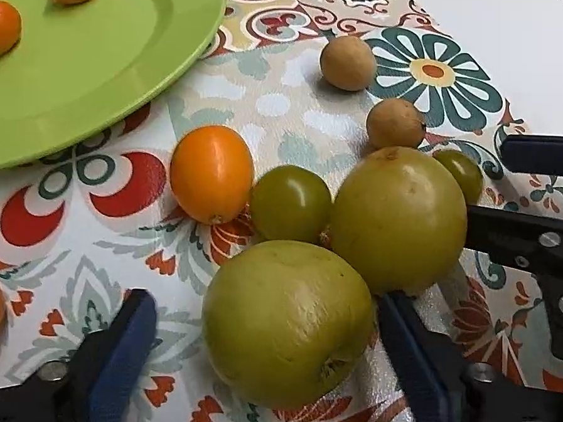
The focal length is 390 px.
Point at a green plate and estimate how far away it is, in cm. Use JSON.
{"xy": [84, 65], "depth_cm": 19.3}
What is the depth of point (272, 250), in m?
0.100
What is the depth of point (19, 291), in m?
0.131
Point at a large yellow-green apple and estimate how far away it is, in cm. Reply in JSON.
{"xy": [287, 311], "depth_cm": 8.8}
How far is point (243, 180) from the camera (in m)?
0.136
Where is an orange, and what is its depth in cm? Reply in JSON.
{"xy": [209, 164], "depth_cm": 13.2}
